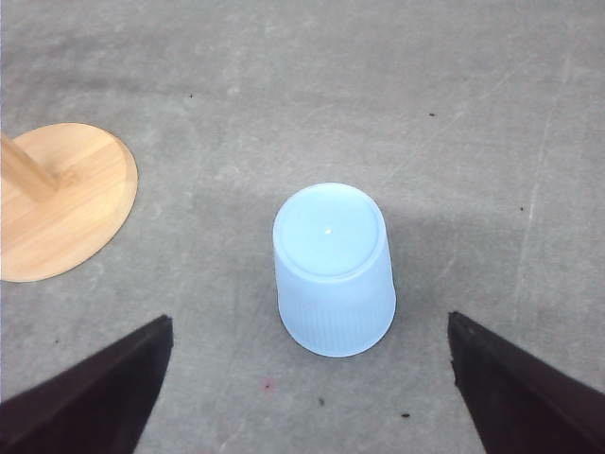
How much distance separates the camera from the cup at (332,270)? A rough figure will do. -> Approximately 20 cm.
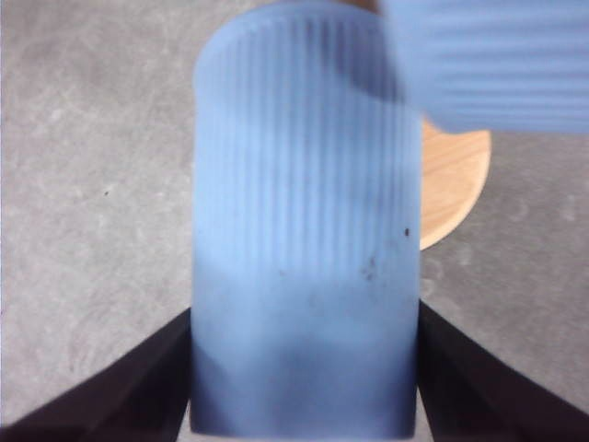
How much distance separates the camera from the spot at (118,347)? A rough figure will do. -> Approximately 27 cm.
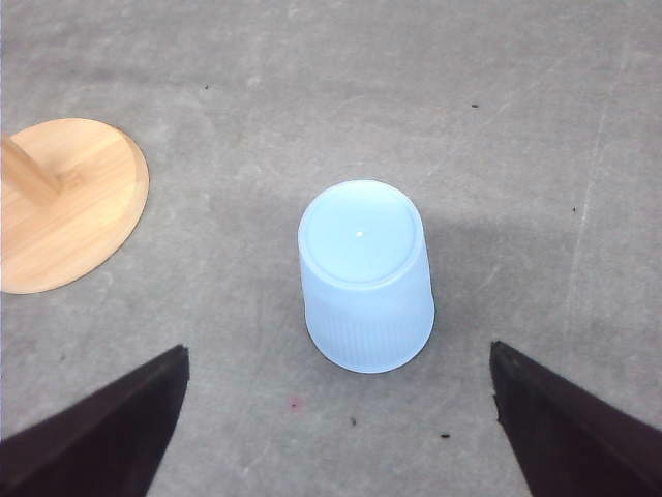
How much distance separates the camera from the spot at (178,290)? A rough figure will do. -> Approximately 32 cm.
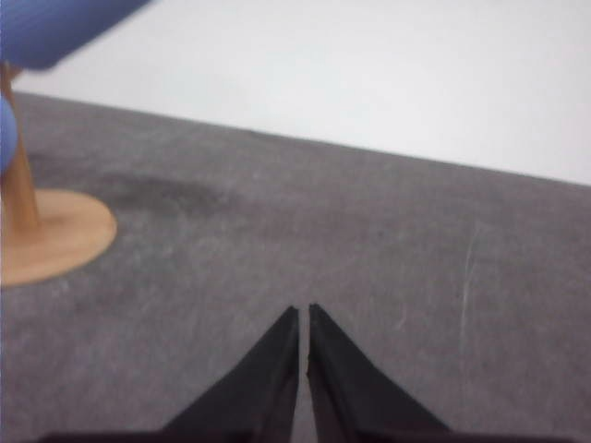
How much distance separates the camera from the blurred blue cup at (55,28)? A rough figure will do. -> Approximately 26 cm.
